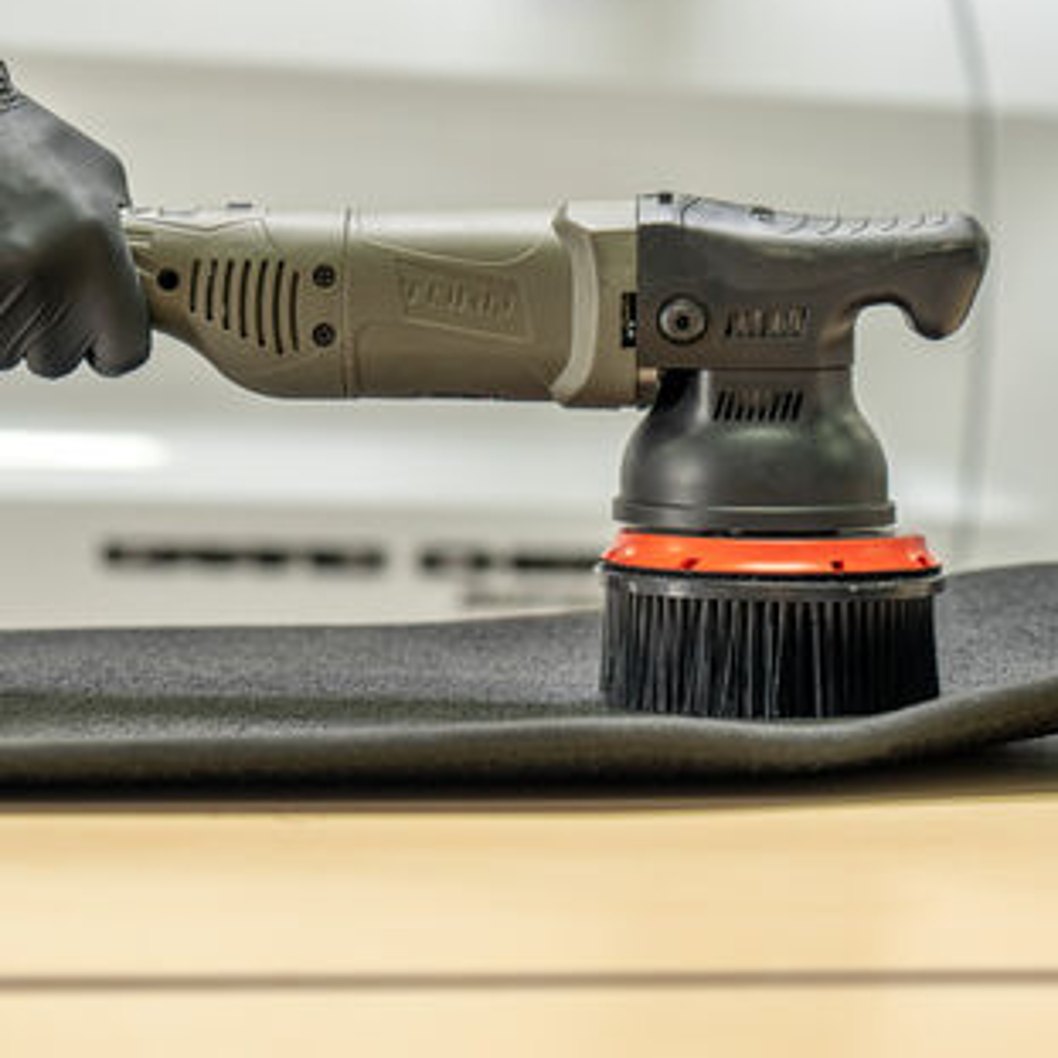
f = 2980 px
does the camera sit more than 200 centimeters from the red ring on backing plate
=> no
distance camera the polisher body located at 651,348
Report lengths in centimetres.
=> 110 centimeters
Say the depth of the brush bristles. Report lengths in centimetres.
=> 107 centimeters
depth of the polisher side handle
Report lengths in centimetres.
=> 109 centimeters
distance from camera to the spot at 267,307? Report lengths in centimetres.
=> 113 centimeters
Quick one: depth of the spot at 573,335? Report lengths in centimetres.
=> 111 centimeters
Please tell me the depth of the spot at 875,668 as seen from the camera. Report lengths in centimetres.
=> 108 centimeters
